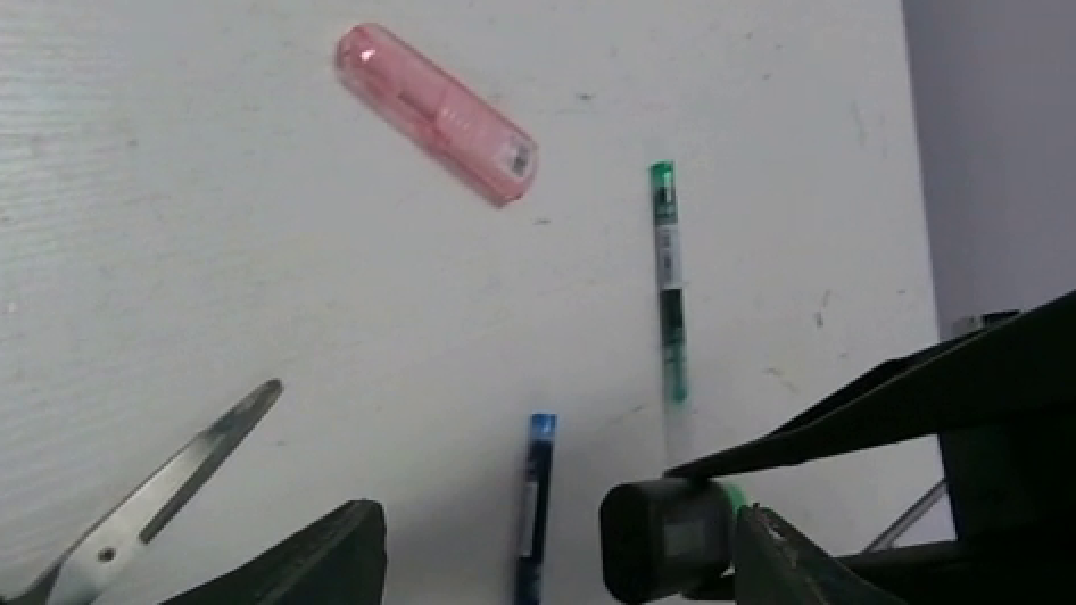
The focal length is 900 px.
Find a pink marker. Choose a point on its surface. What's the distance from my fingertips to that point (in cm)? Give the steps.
Where the fingertips would meet: pixel (555, 523), depth ≈ 14.9 cm
Pink marker: pixel (497, 158), depth ≈ 33.1 cm
Forward = object depth - fingertip depth = 33.1 - 14.9 = 18.2 cm
Right of the fingertips ≈ -2.8 cm
Down from the fingertips ≈ -11.5 cm
Distance = sqrt(forward^2 + right^2 + down^2) = sqrt(18.2^2 + (-2.8)^2 + (-11.5)^2) = 21.7 cm
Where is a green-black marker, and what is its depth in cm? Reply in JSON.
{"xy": [663, 173], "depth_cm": 41.5}
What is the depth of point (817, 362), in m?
0.53
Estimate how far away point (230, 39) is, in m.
0.27
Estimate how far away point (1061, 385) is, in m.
0.17
